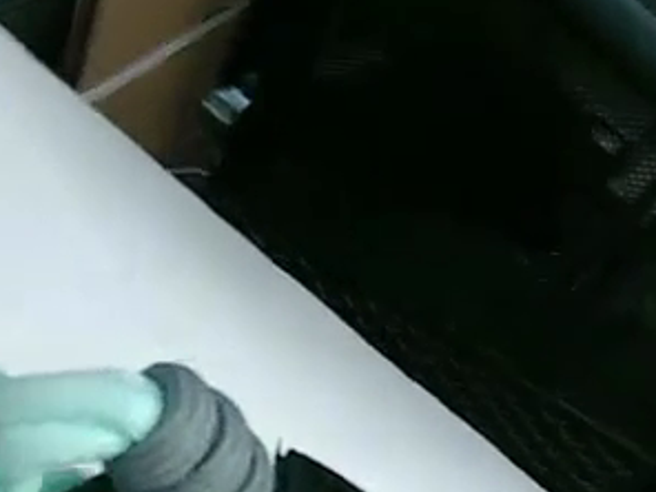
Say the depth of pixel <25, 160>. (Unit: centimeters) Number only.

43.9

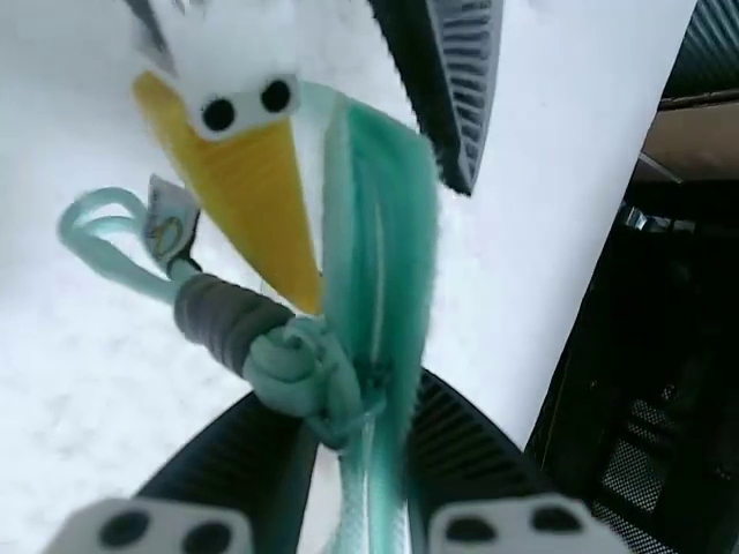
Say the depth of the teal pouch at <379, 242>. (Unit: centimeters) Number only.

11.2

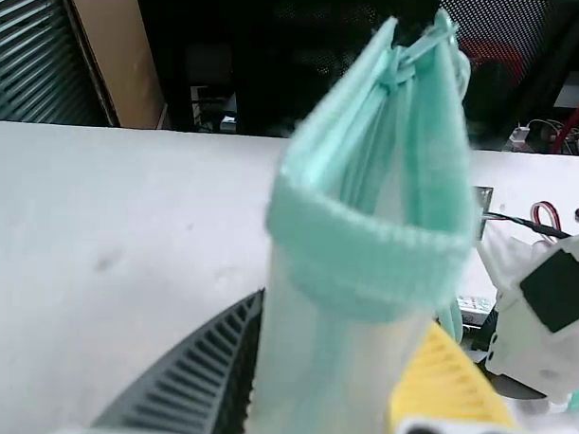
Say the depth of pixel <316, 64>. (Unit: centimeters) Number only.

58.2

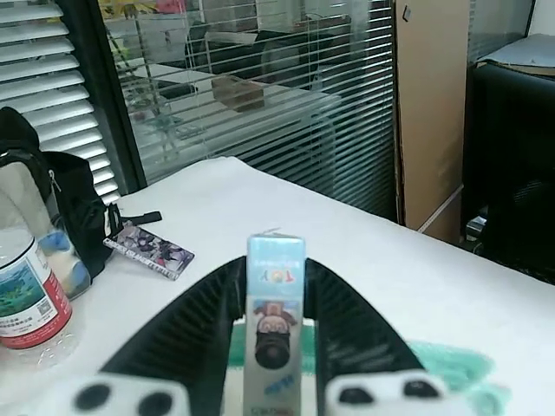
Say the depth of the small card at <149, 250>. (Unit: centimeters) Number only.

45.3

